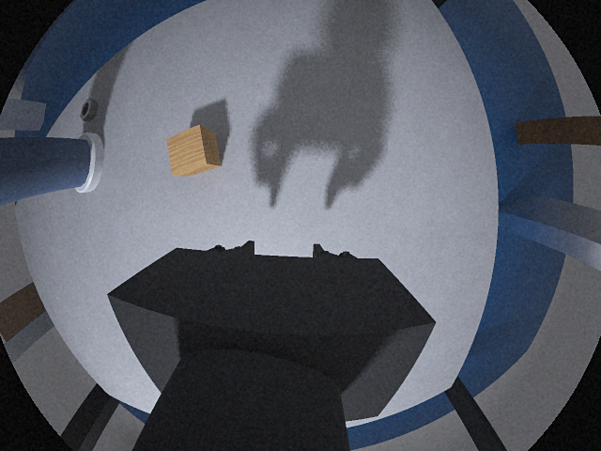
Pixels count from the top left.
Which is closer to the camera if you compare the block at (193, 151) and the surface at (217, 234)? The block at (193, 151).
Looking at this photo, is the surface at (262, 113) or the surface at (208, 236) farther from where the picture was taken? The surface at (208, 236).
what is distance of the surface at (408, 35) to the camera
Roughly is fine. Around 15 centimeters.
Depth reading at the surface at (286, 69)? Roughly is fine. Around 16 centimeters.
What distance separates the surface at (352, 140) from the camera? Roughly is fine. Around 18 centimeters.
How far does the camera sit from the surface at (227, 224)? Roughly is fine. Around 20 centimeters.
